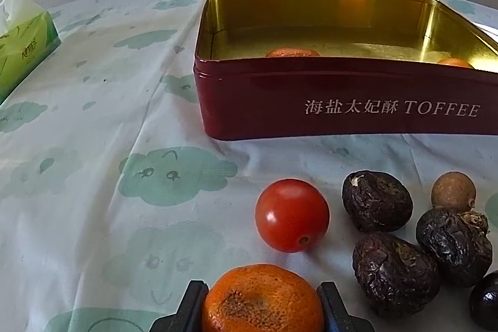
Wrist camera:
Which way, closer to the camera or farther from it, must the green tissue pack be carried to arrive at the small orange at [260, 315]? Closer.
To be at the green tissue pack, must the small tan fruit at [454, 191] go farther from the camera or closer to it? Farther.
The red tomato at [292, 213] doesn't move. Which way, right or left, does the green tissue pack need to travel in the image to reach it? Right.
